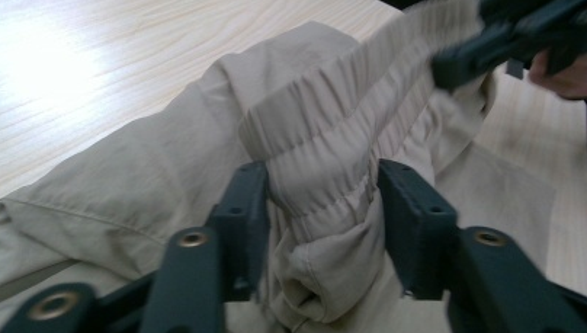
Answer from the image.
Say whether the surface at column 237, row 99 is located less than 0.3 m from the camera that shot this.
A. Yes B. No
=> A
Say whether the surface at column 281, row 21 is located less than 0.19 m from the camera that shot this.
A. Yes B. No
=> B
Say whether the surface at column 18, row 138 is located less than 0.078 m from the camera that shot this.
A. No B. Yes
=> A
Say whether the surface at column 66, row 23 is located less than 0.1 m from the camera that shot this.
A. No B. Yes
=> A
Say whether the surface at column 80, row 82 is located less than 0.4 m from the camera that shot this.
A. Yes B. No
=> A
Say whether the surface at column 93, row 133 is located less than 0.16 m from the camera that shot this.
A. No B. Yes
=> A
